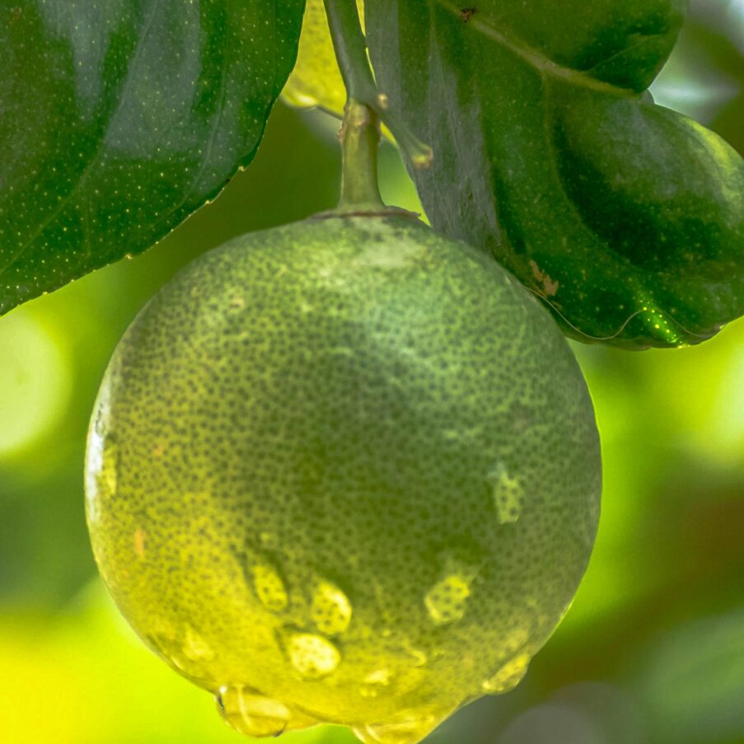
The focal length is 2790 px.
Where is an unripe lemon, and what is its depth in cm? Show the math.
Pixel: (343, 477)
Opposite edges: (322, 216), (369, 743)
Size in pixels = √((369 - 322)² + (743 - 216)²) = 529 px
Real size ≈ 5.1 cm
Depth = focal length · real size / size in pixels = 2790 · 5.1 / 529 = 26.9 cm
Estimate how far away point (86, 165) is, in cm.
27.3
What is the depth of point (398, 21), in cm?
28.3
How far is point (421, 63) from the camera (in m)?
0.285
